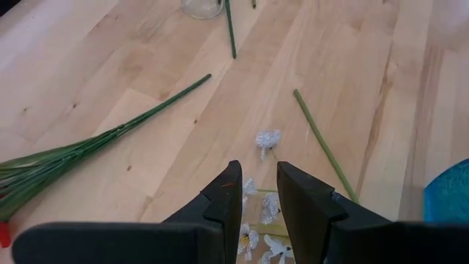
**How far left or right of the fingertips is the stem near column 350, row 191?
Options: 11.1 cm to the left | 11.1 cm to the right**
11.1 cm to the right

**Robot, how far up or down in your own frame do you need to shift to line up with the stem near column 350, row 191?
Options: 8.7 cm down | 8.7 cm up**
8.7 cm down

